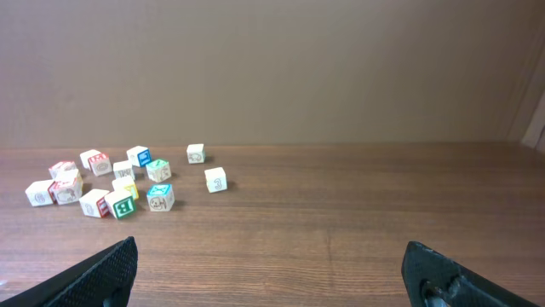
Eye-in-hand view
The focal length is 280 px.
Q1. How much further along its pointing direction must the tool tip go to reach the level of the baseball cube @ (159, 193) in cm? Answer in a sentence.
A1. Looking down the gripper's axis, the fingertips are behind the baseball cube @ (159, 193) by 27.6 centimetres.

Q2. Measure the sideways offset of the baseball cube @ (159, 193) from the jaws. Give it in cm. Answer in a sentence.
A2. The side offset from the fingertips to the baseball cube @ (159, 193) works out to 16.6 centimetres left.

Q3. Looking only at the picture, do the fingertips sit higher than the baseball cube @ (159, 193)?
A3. No.

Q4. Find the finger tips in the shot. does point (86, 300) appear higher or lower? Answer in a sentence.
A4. Point (86, 300) is lower in the shot.

